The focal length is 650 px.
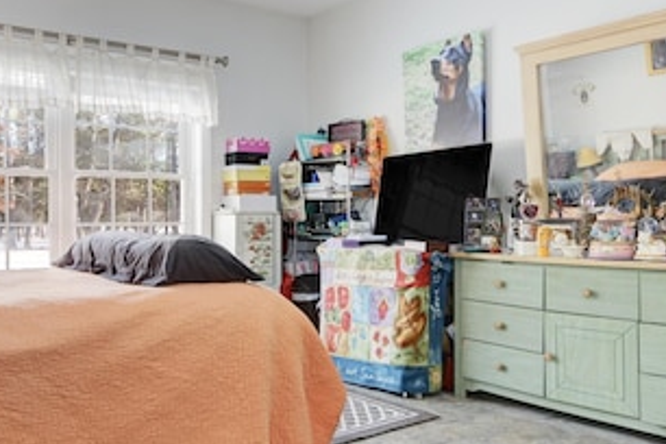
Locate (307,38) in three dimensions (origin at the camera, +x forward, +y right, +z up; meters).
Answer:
(5.43, -0.24, 1.50)

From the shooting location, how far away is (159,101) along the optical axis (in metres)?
4.45

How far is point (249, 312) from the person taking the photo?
93.2 inches

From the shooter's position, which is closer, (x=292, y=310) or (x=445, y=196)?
(x=292, y=310)

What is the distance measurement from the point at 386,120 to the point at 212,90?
128 cm

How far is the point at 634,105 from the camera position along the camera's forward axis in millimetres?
3488

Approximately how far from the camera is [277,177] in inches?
203

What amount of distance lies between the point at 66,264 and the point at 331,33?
2936mm

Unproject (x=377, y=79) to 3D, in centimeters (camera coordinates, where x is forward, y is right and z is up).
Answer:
(486, 29, 103)

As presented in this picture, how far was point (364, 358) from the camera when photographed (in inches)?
157

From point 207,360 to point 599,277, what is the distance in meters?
1.98

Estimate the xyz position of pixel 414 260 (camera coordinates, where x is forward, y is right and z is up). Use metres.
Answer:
(3.84, 0.45, -0.22)

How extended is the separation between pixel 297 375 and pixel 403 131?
256cm

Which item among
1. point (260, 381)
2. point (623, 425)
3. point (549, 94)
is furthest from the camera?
point (549, 94)

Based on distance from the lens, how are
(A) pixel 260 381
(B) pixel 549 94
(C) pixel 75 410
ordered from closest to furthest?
(C) pixel 75 410 → (A) pixel 260 381 → (B) pixel 549 94

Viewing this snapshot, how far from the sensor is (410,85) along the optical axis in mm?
4599

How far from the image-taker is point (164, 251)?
246cm

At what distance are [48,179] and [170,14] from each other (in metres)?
1.48

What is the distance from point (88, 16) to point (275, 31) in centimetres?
156

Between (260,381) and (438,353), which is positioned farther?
(438,353)

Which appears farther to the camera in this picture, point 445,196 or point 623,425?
point 445,196

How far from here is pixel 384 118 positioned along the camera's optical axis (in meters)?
4.79

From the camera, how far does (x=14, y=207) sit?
390 cm
